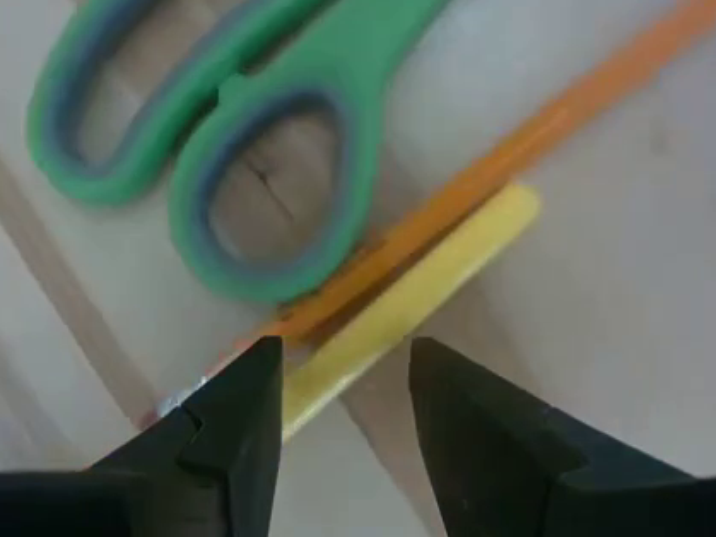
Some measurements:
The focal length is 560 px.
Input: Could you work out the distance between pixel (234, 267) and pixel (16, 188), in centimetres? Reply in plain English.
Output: That's roughly 5.6 centimeters.
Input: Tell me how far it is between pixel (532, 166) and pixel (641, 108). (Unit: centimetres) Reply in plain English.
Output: Somewhere around 2.4 centimeters.
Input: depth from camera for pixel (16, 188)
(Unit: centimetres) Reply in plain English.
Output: The camera is 12.0 centimeters from pixel (16, 188).
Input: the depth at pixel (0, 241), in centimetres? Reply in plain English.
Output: Approximately 12.1 centimeters.
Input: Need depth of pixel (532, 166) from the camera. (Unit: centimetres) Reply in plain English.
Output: Approximately 11.8 centimeters.
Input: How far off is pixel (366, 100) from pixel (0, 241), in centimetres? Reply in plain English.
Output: I'd say 9.0 centimeters.
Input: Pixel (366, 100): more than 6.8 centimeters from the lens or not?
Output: yes
